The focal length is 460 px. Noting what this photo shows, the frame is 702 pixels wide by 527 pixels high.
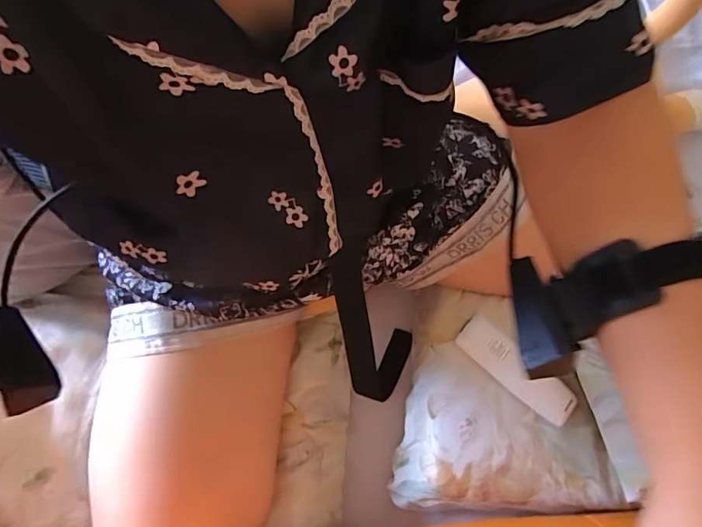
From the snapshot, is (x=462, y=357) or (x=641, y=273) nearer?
(x=641, y=273)

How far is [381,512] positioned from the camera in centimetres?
55.8

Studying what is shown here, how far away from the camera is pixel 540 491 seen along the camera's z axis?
482mm

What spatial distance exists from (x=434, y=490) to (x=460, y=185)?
1.101ft

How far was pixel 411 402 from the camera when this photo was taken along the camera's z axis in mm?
557

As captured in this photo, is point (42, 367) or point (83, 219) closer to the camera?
point (42, 367)

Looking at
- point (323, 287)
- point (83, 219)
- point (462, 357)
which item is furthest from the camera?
point (462, 357)

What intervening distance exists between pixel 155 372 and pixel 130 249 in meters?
0.139

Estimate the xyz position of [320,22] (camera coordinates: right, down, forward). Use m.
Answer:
(-0.014, -0.118, 0.226)

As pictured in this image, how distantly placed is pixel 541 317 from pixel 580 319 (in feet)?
0.069

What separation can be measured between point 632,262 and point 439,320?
36.4cm

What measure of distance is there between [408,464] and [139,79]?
1.544 feet

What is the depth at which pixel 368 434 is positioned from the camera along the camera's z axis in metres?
0.603

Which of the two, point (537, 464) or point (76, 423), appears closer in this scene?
point (537, 464)

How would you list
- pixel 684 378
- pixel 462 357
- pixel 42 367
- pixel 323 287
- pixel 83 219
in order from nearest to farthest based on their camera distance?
pixel 684 378 → pixel 42 367 → pixel 83 219 → pixel 323 287 → pixel 462 357

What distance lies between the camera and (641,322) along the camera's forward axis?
0.709ft

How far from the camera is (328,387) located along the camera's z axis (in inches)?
22.72

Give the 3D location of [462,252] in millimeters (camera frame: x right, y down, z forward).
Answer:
(131, -13, 521)

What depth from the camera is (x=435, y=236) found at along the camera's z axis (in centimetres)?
50.8

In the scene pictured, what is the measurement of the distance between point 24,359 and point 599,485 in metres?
0.539

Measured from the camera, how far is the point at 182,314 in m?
0.476

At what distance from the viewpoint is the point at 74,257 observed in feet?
2.184

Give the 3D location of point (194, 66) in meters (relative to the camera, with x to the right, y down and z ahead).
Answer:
(-0.073, -0.092, 0.223)
